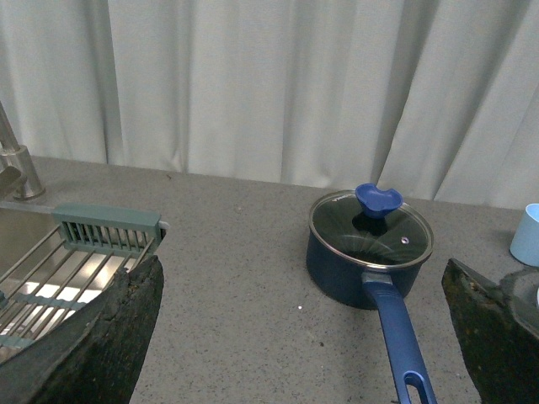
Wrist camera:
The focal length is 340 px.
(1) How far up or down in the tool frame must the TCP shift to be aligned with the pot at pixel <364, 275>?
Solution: It's 20.2 centimetres down.
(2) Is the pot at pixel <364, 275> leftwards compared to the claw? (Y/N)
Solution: N
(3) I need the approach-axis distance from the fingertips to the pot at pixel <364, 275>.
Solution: 22.4 centimetres more.
